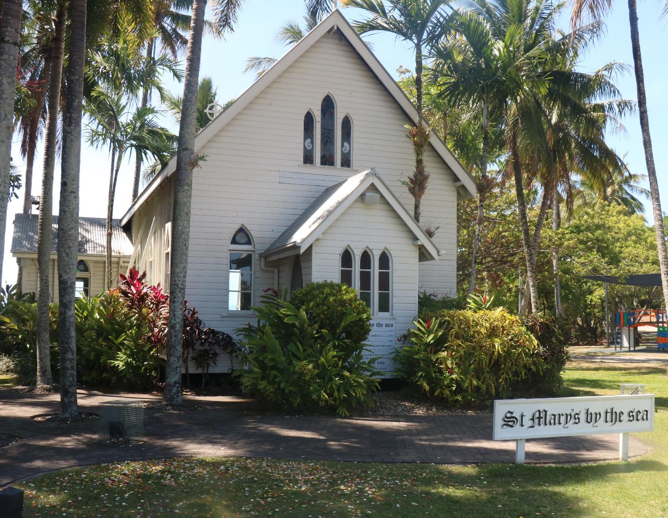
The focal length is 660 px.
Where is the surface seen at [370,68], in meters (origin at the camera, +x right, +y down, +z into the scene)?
(0.97, -5.11, 17.81)

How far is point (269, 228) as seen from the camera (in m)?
16.9

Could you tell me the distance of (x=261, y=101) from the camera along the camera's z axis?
55.9 feet

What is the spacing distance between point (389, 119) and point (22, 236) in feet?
66.2

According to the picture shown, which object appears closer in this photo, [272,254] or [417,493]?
[417,493]

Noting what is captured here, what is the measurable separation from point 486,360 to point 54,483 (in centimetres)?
842

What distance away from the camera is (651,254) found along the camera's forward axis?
3909cm

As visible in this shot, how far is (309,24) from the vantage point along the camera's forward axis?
32969 millimetres

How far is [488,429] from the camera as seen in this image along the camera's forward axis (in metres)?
11.6

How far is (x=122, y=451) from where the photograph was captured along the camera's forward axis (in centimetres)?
925

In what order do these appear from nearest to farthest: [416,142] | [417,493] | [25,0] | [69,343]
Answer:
[417,493]
[69,343]
[25,0]
[416,142]

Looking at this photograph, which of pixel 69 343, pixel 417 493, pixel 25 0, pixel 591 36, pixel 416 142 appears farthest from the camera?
pixel 591 36

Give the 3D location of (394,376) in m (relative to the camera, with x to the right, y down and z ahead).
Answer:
(1.38, 2.66, 15.05)

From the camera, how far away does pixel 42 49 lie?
16547 millimetres

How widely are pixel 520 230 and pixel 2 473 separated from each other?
24.4m

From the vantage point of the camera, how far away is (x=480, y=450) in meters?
9.84

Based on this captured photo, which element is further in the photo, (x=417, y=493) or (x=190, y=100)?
(x=190, y=100)

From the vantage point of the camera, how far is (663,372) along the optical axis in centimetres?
2130

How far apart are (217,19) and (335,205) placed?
5145 millimetres

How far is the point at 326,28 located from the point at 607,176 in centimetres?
1434

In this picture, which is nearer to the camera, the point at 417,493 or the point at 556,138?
the point at 417,493

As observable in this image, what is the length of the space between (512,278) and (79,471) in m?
33.9

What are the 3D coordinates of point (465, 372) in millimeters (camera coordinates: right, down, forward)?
(2613, 2260, 13234)
